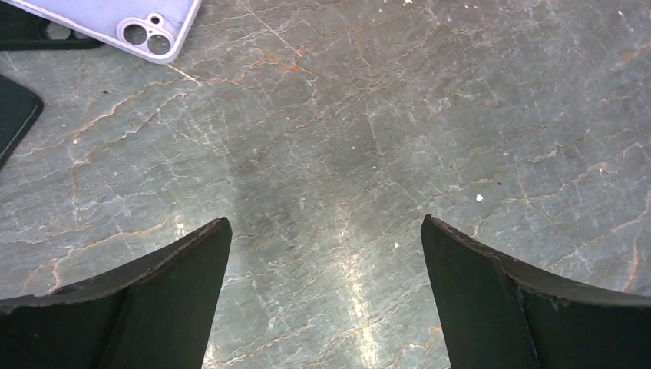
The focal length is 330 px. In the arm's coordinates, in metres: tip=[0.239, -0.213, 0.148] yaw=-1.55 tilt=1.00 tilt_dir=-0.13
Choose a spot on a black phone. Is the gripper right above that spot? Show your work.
Black phone: pixel (21, 104)
Where the gripper would land: (291, 223)
Gap right in the image ~ -0.199 m
Gap up in the image ~ 0.087 m
Image right, in the arm's axes = (cos(yaw), sin(yaw)) = (cos(-1.55), sin(-1.55)) = (0.021, -1.000)
Image up, in the arm's axes = (-sin(yaw), cos(yaw)) = (1.000, 0.021)
Move = gap right * image right + gap up * image up = -0.199 * (0.021, -1.000) + 0.087 * (1.000, 0.021) = (0.083, 0.201) m
Target = tip + move = (0.239, -0.213) + (0.083, 0.201) = (0.322, -0.012) m
Length of the move = sqrt(0.083**2 + 0.201**2) = 0.217 m
Lined up (within 0.02 m)? 0.217 >= 0.02, so no
